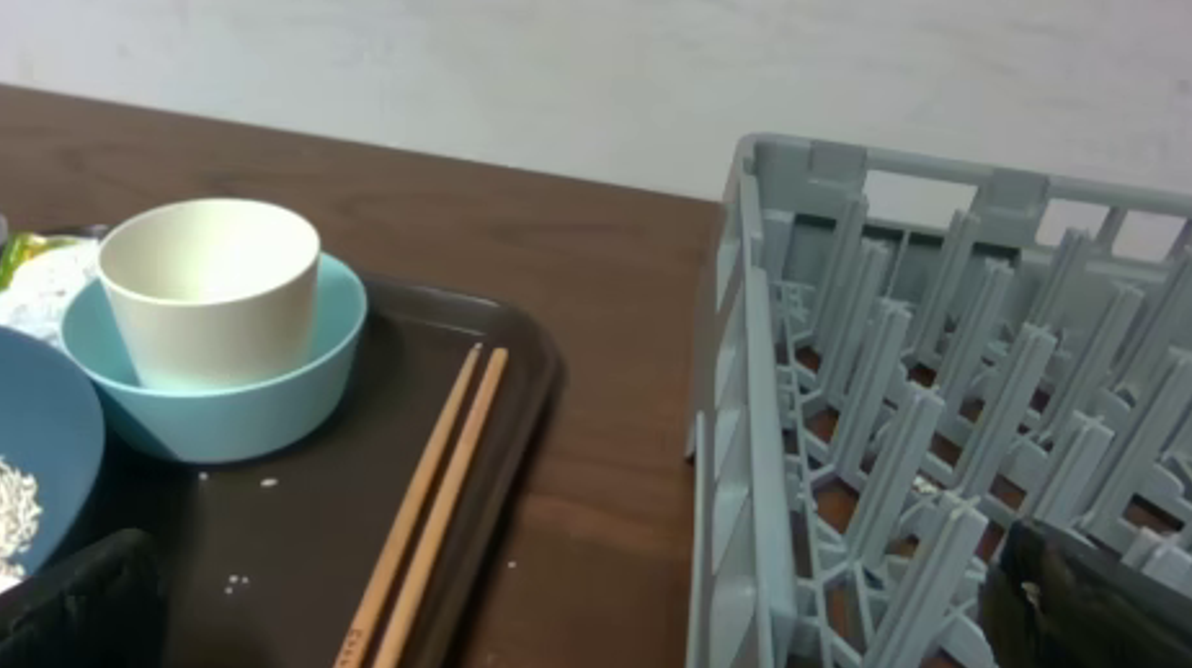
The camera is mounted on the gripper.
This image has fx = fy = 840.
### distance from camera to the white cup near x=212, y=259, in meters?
0.330 meters

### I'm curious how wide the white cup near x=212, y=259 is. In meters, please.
0.067 meters

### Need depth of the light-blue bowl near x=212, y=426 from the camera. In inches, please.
11.9 inches

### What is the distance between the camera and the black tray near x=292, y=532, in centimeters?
30.6 centimeters

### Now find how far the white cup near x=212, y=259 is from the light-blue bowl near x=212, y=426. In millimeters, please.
69 millimeters

